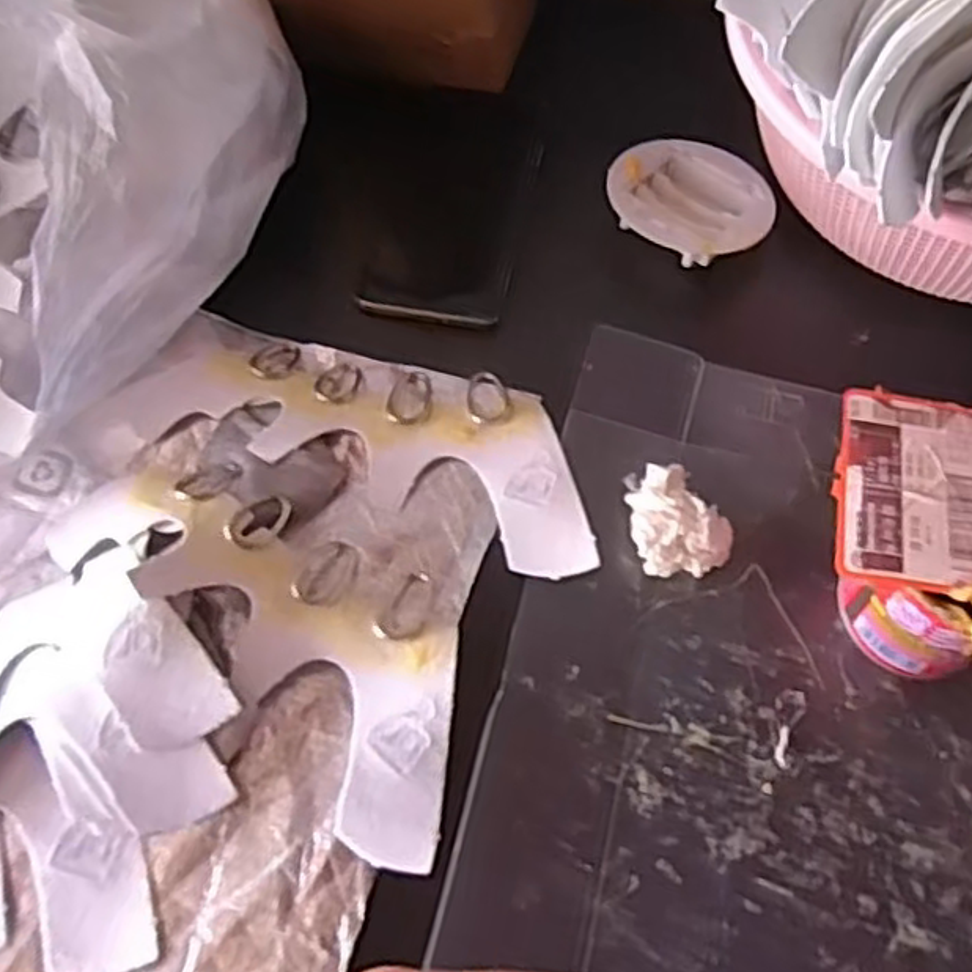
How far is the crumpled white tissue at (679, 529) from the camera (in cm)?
41.1
